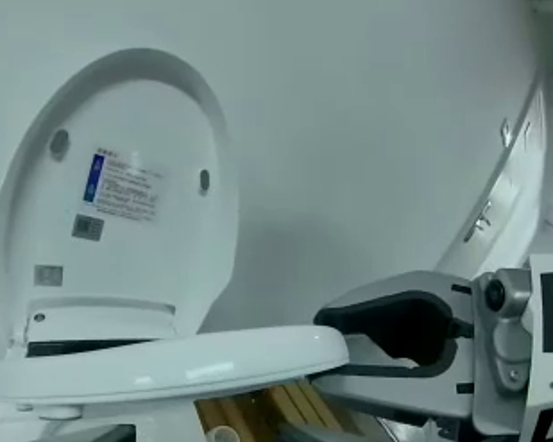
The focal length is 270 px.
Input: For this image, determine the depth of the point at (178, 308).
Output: Roughly 53.8 cm from the viewpoint.
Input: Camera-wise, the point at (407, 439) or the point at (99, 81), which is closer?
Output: The point at (99, 81) is closer.
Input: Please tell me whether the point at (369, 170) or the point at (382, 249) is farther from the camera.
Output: The point at (382, 249), I'd say.
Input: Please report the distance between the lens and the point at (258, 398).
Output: The point at (258, 398) sits about 91.0 cm away.
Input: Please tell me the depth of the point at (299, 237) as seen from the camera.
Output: I'd estimate 86.3 cm.
